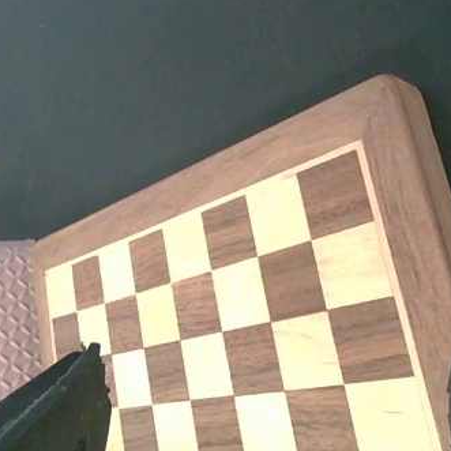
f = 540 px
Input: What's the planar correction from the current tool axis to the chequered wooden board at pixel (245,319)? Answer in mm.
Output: In the tool frame, pointing the fingers straight at the chequered wooden board at pixel (245,319) calls for a shift of 13 mm to the left and 88 mm down.
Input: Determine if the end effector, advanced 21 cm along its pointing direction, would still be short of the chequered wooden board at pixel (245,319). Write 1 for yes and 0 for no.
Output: 0
